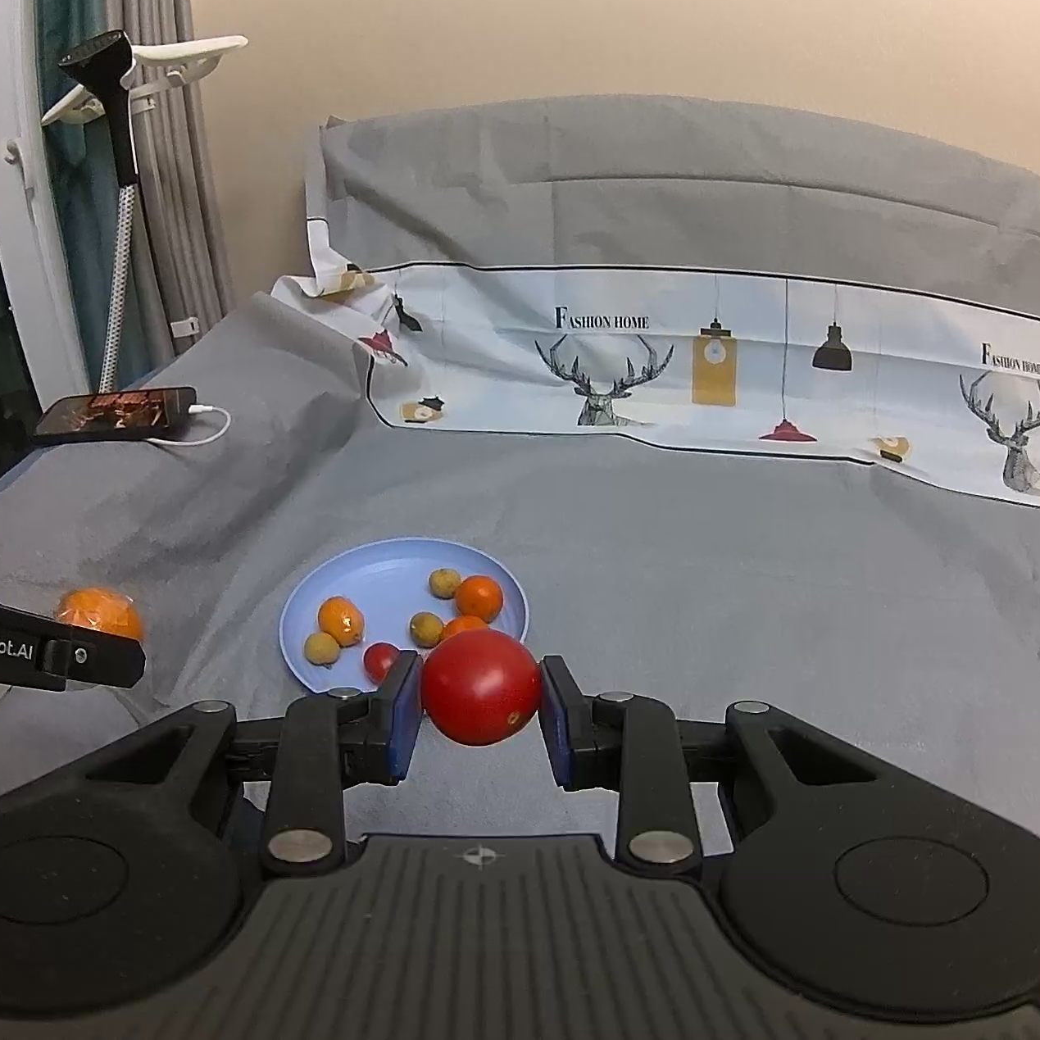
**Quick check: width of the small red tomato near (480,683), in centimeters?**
roughly 2.6 centimeters

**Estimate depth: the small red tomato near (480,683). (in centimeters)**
That's 12.7 centimeters.

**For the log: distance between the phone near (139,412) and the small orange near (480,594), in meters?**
Roughly 0.336 meters in a straight line.

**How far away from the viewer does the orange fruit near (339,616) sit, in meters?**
0.458 meters or so.

